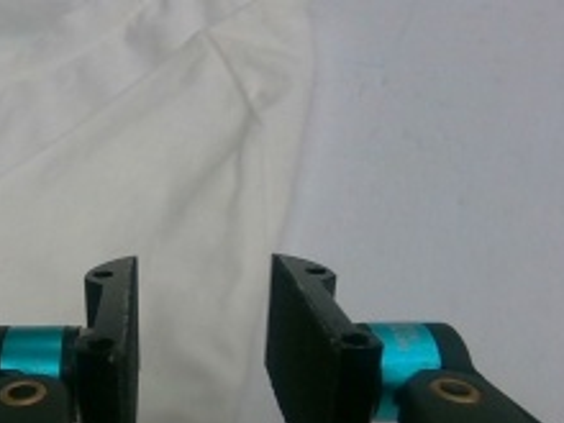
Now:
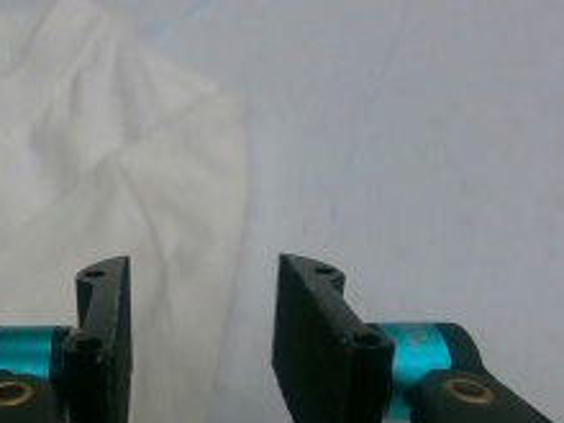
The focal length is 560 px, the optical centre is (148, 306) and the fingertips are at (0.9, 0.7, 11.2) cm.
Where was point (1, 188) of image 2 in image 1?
[99, 71]
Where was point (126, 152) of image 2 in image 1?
[213, 27]
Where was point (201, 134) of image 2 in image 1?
[273, 17]
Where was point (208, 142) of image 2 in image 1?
[280, 22]
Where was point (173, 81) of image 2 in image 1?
out of view
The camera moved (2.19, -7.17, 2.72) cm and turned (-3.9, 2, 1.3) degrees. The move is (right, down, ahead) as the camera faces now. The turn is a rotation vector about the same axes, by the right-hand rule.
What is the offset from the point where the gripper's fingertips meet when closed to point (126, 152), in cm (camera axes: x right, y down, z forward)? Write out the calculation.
Match in image 1: (213, 27)
Lens distortion: small
Corrected for the turn = (213, 27) rotated by (3.9, -2, -1.3) degrees = (188, -23)
Shift in y = -23 - 152 = -175 px
Pixels from centre = -23 - 306 = -329 px
Depth = (focal length * move down - pixels from centre * move ahead) / shift = (560 * (-7.17) - (-329) * 2.72) / (-175) = (-4015.2 - (-894.88)) / (-175) = -3120.32 / (-175) = 17.8 cm
Right of the camera = (x - centre x) * depth / focal length = (126 - 148) * 17.8 / 560 = -0.7 cm
Down from the camera = (y - centre y) * depth / focal length = (152 - 306) * 17.8 / 560 = -4.9 cm
Offset = (right, down, depth) - fingertips = (-0.7, -4.9, 17.8) - (0.9, 0.7, 11.2) = (-1.6, -5.6, 6.6) cm
Between the fingers? no
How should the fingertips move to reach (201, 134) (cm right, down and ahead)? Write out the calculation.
Match in image 1: (273, 17)
Lens distortion: small
Corrected for the turn = (273, 17) rotated by (3.9, -2, -1.3) degrees = (250, -33)
Shift in y = -33 - 134 = -167 px
Pixels from centre = -33 - 306 = -339 px
Depth = (focal length * move down - pixels from centre * move ahead) / shift = (560 * (-7.17) - (-339) * 2.72) / (-167) = (-4015.2 - (-922.08)) / (-167) = -3093.12 / (-167) = 18.5 cm
Right of the camera = (x - centre x) * depth / focal length = (201 - 148) * 18.5 / 560 = 1.8 cm
Down from the camera = (y - centre y) * depth / focal length = (134 - 306) * 18.5 / 560 = -5.7 cm
Offset = (right, down, depth) - fingertips = (1.8, -5.7, 18.5) - (0.9, 0.7, 11.2) = (0.9, -6.4, 7.3) cm
Between the fingers? no
